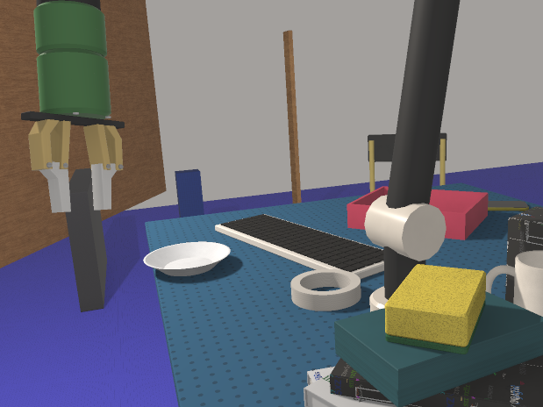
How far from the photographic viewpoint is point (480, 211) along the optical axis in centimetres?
111.2

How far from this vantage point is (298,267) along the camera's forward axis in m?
0.939

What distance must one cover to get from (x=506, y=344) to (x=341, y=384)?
0.486ft

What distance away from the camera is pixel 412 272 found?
0.520 meters

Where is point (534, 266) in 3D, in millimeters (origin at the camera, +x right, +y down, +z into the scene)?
(314, 75, 631)

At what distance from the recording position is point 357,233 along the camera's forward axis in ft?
3.637

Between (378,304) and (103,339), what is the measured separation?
7.429ft

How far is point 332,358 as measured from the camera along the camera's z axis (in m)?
0.629

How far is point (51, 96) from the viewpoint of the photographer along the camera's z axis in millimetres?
480

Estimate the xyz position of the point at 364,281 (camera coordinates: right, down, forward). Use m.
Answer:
(0.147, 0.123, 0.854)

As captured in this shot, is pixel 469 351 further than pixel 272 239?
No

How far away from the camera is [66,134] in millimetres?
486

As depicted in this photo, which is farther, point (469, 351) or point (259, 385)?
point (259, 385)

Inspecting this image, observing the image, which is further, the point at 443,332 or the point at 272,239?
the point at 272,239

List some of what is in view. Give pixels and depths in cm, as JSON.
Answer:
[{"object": "sponge", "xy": [437, 308], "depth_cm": 43.8}, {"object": "plate", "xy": [187, 258], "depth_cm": 101.6}, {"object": "box", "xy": [438, 369], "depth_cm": 43.4}]

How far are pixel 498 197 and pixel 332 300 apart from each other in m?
0.768

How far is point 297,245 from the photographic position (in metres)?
1.005

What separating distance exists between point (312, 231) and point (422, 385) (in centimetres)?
66.6
